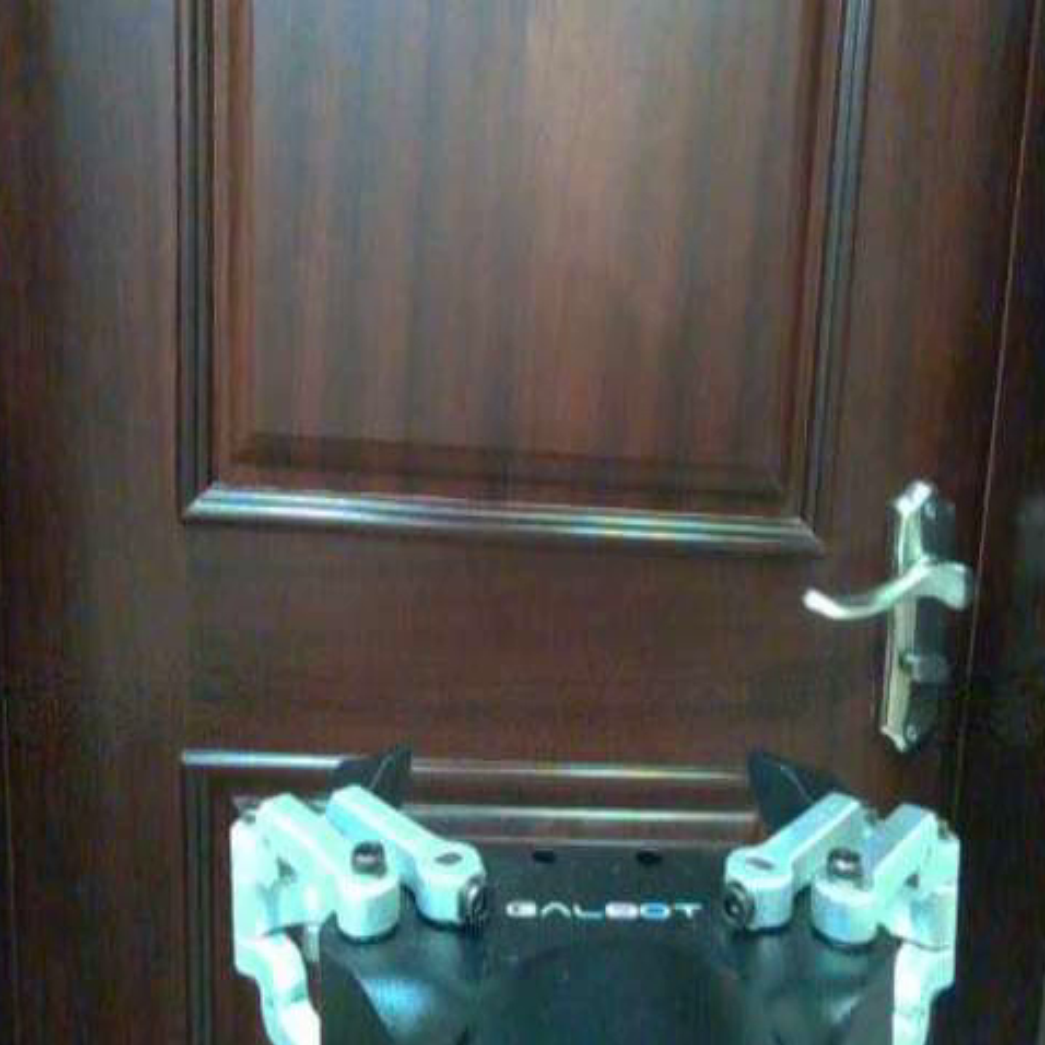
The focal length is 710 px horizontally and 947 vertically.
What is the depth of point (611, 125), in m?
0.427
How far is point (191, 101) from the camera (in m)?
0.405
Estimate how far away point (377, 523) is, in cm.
44.5
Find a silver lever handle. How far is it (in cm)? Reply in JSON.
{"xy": [945, 580], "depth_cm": 45.4}
